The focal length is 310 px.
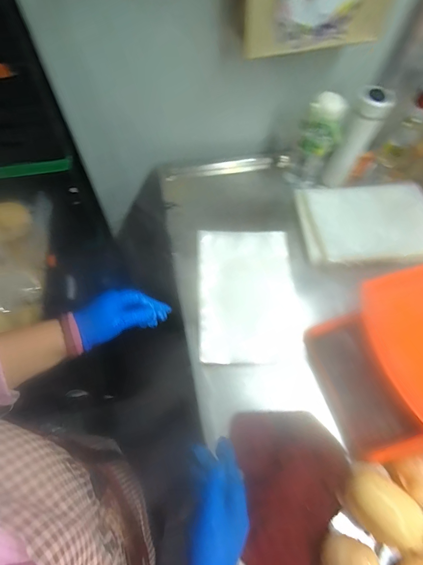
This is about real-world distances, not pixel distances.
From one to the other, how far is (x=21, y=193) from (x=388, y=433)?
891 mm

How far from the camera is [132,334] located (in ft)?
3.116

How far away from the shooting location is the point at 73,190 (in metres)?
0.784

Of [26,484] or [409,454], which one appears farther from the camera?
[409,454]

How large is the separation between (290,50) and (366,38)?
0.453 feet

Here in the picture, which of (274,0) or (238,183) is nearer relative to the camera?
(274,0)

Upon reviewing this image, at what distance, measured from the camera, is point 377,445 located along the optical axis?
18.95 inches

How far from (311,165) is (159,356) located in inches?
29.07

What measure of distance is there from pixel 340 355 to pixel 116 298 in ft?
1.298

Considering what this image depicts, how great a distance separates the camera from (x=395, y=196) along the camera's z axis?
779 millimetres

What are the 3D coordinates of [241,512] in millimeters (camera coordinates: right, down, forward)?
(37, 279, 377)

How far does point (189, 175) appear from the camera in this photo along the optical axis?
31.93 inches

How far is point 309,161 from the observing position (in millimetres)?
771

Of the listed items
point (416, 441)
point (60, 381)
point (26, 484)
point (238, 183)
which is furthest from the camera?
point (60, 381)

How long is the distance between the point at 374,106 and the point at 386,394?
562mm

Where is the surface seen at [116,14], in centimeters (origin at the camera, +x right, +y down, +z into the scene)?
(-16.4, -46.2, 53.3)

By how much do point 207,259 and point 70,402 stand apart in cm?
73.5

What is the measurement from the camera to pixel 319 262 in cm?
67.3

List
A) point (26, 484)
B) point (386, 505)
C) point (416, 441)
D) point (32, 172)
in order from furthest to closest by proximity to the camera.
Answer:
point (32, 172), point (416, 441), point (386, 505), point (26, 484)

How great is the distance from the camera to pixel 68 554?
8.00 inches

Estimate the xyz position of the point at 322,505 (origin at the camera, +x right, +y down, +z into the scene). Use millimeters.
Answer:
(161, 325, 451)

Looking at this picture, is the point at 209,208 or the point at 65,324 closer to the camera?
the point at 65,324

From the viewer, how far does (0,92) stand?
571 mm
